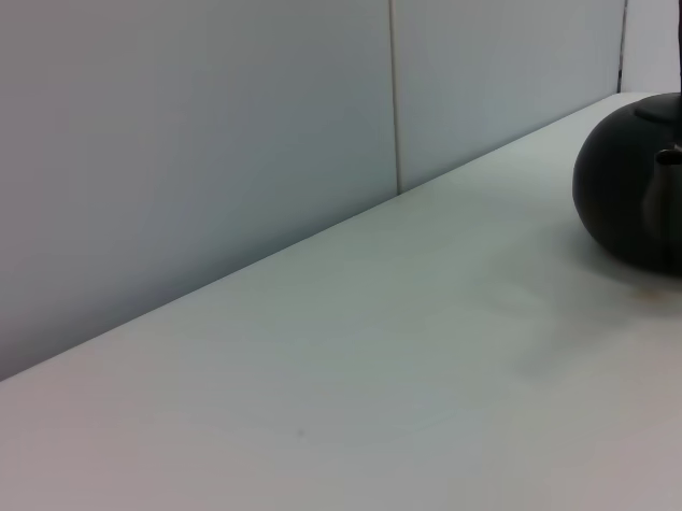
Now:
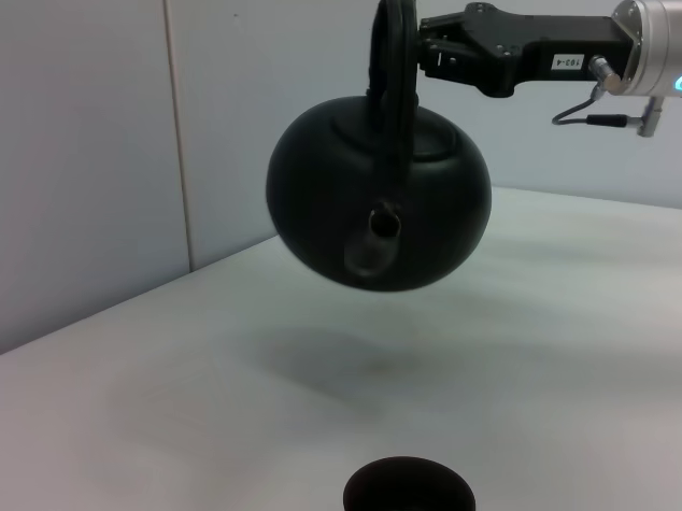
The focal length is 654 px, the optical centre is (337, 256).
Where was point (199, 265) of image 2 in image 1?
[406, 187]
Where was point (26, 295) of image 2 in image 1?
[255, 213]
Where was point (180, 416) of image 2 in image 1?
[430, 337]
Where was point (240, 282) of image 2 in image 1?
[454, 203]
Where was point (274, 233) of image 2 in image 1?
[478, 154]
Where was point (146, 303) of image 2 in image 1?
[362, 225]
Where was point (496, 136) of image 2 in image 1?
out of view
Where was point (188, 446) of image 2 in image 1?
[449, 368]
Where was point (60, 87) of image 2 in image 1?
out of view
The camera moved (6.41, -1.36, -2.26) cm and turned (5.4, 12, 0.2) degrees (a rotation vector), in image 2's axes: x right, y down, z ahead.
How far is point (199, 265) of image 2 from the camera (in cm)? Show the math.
In image 1: (406, 187)
Lens distortion: small
Corrected for the turn = (406, 187) rotated by (-5.4, -12, -0.2) degrees = (268, 249)
Shift in x = 268 − 199 = 69 px
Pixels from centre = 268 − 337 = -69 px
Depth = (focal length × move right − pixels from centre × move ahead) / shift = (654 × 6.41 − (-69) × (-2.26)) / 69 = (4192.14 − 155.94) / 69 = 4036.2 / 69 = 58.5 cm
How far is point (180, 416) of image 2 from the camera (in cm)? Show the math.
In image 1: (430, 337)
Lens distortion: small
Corrected for the turn = (430, 337) rotated by (-5.4, -12, -0.2) degrees = (293, 400)
Shift in x = 293 − 180 = 113 px
Pixels from centre = 293 − 337 = -44 px
Depth = (focal length × move right − pixels from centre × move ahead) / shift = (654 × 6.41 − (-44) × (-2.26)) / 113 = (4192.14 − 99.44) / 113 = 4092.7 / 113 = 36.2 cm
